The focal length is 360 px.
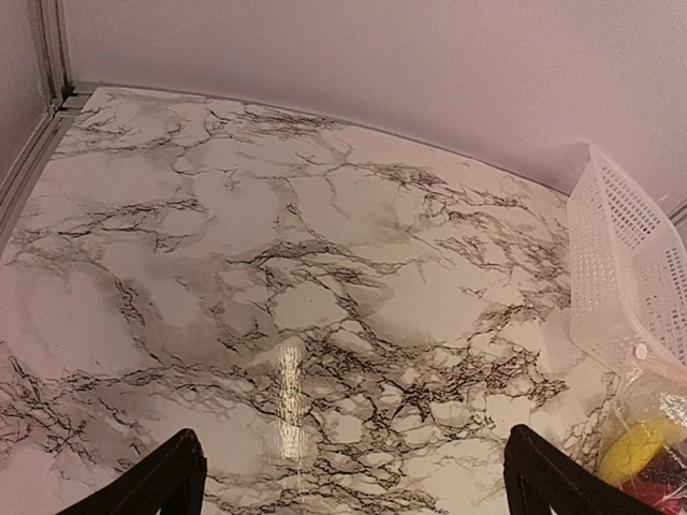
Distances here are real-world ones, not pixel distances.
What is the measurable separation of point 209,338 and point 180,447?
168mm

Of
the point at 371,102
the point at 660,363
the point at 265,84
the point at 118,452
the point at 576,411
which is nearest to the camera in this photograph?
the point at 118,452

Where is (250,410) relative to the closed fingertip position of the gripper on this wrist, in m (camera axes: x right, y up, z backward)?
(-0.068, -0.045, -0.132)

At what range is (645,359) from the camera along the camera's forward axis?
10.65 inches

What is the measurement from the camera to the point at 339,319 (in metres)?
0.284

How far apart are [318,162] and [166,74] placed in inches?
8.68

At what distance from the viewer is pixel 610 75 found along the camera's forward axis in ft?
1.202

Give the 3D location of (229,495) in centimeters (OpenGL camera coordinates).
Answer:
(-7.8, -14.8, -19.1)

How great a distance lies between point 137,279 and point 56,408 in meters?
0.114

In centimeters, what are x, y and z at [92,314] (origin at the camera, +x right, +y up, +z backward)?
(-18.6, -3.6, -21.4)

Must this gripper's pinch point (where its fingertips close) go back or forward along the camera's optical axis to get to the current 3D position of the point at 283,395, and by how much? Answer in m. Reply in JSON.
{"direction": "forward", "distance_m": 0.146}

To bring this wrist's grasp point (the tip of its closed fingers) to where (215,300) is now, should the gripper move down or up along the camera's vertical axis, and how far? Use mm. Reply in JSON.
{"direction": "up", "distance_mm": 26}

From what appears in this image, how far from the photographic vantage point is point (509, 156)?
50.0 centimetres

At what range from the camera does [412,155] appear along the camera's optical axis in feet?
1.409

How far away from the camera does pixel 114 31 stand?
0.950ft

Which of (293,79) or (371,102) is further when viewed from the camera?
(371,102)

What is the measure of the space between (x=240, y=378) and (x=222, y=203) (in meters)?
0.151

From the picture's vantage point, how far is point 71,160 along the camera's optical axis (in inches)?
10.41

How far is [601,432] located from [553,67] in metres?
0.451

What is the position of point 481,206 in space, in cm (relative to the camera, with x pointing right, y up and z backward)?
(16.2, 7.2, -42.5)

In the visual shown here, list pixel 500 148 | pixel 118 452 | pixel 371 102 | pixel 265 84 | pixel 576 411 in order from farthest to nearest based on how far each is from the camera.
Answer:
pixel 500 148, pixel 371 102, pixel 265 84, pixel 576 411, pixel 118 452

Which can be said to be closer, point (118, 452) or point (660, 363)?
point (118, 452)

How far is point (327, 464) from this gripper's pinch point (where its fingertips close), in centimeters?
15.5

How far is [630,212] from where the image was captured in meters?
0.490

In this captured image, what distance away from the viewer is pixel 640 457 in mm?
256

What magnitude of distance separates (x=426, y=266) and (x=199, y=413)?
238 millimetres

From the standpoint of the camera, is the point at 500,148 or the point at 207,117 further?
the point at 500,148
